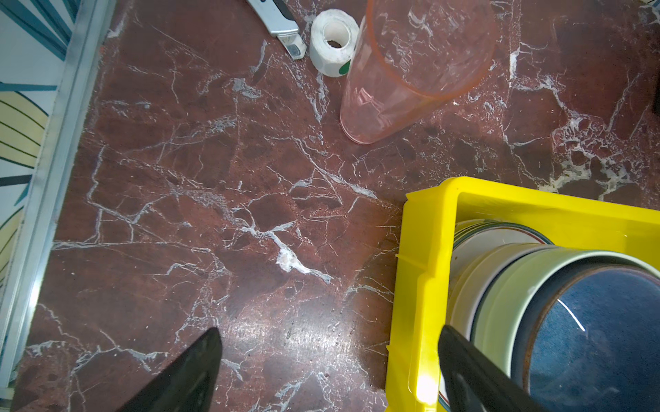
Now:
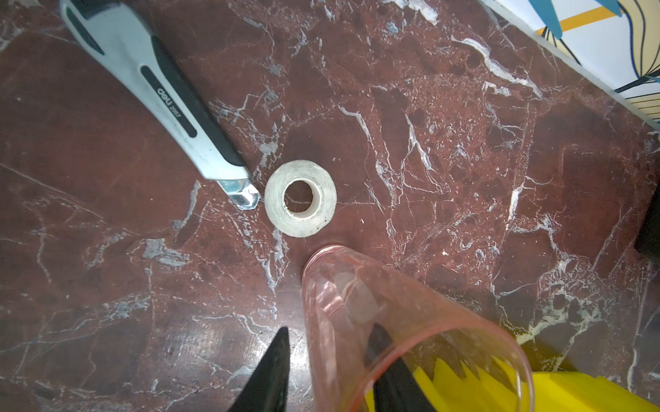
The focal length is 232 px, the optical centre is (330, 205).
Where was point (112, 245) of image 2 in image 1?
[213, 81]
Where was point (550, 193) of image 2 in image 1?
[547, 57]
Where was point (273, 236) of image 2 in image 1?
[316, 81]
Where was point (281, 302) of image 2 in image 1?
[326, 132]
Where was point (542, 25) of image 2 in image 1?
out of view
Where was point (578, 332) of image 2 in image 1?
[606, 191]
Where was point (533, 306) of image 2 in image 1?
[550, 159]
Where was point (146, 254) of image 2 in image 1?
[233, 89]
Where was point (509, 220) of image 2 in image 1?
[511, 79]
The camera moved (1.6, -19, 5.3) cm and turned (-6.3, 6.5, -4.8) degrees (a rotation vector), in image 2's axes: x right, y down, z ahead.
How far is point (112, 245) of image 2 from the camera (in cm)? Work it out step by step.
In image 1: (213, 81)
Lens distortion: small, but non-square pixels can throw off triangulation
Depth by eye ≈ 16.7 cm
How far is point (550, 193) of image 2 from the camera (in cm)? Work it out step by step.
In image 1: (547, 57)
Lens distortion: small, but non-square pixels can throw off triangulation
Depth by eye ≈ 27.9 cm
